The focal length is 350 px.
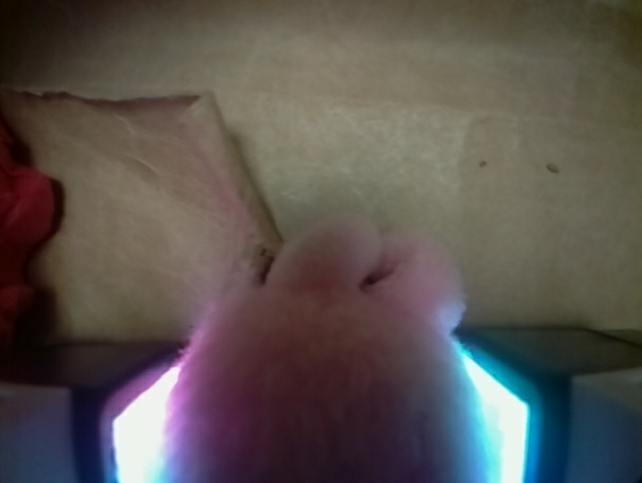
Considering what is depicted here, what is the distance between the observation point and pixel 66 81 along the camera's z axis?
82 mm

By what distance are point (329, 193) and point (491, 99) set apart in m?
0.05

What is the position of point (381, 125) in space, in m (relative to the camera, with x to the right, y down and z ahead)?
(0.015, -0.028, 0.085)

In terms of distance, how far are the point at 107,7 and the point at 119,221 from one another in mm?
55

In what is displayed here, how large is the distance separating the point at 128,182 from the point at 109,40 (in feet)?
0.12

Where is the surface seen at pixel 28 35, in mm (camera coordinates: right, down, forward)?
(-78, -56, 80)

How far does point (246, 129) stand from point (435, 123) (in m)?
0.05

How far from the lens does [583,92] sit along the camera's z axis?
84mm

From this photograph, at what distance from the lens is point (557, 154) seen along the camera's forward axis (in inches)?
3.31

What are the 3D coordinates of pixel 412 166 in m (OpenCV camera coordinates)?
(0.022, -0.018, 0.085)

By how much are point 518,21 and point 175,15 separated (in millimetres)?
85

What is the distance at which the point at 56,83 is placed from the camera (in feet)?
0.27

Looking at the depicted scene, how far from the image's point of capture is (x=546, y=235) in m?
0.08

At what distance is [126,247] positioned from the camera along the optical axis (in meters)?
0.08

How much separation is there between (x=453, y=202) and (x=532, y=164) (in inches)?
0.86

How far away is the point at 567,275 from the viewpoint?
0.276 feet

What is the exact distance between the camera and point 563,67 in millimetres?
83

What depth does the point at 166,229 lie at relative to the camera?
8.4cm
